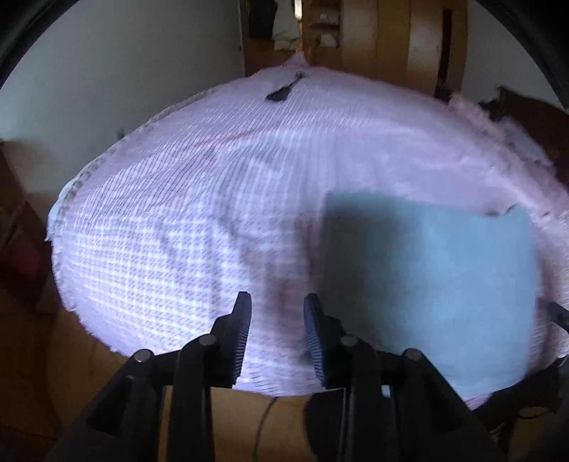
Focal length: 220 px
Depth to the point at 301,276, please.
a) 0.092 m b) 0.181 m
b
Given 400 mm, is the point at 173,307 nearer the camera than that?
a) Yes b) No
a
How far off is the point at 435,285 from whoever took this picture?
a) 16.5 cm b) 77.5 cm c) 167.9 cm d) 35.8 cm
a
